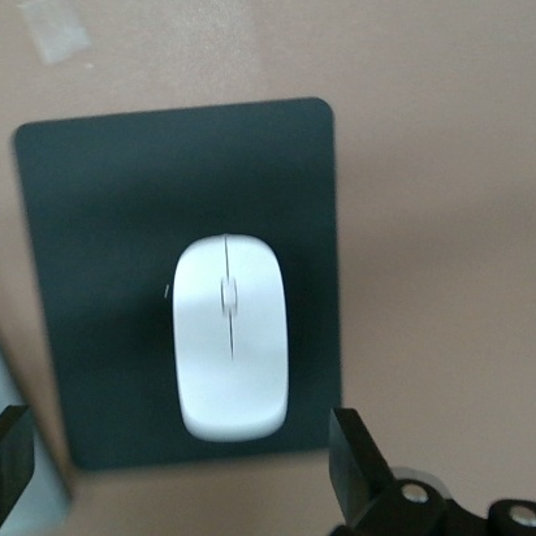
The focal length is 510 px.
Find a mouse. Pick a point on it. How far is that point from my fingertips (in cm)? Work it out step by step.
Where the fingertips would meet: at (183, 420), depth: about 16.4 cm
Mouse: at (229, 301), depth: about 25.8 cm
Ahead = object depth - fingertip depth = 25.8 - 16.4 = 9.4 cm
Right of the fingertips: about 1.8 cm
Down from the fingertips: about -2.6 cm
Total distance = sqrt(ahead^2 + right^2 + down^2) = sqrt(9.4^2 + 1.8^2 + (-2.6)^2) = 9.9 cm
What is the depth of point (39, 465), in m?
0.28
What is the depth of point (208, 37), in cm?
24.4
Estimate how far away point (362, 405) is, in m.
0.29
